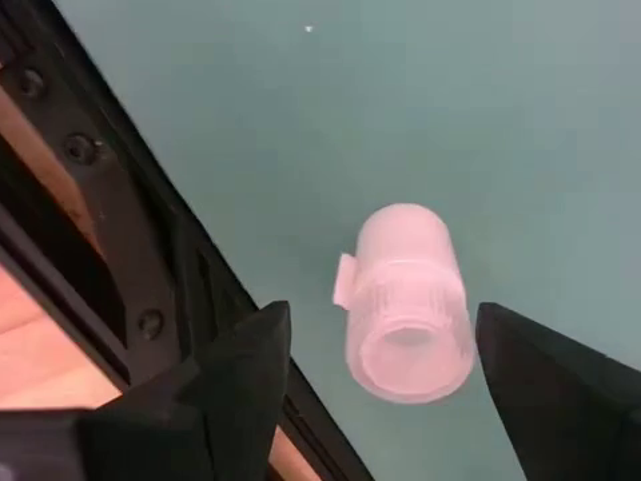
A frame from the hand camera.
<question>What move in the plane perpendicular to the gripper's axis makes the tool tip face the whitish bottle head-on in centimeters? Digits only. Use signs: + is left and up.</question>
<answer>(-0.5, 0.7)</answer>
